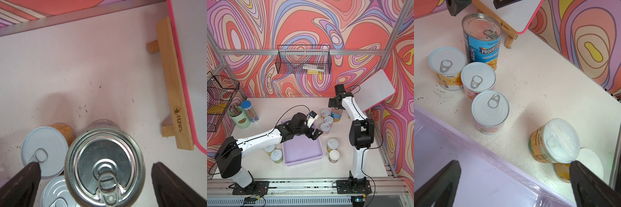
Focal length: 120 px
Query: How far does the hand have to reach forward to get level with the lavender basket at (423, 157) (centimeters)? Digits only.
Result: 8.7
Query: The lavender basket at (423, 157) sits on which side of the fingers, left or right?
Result: left
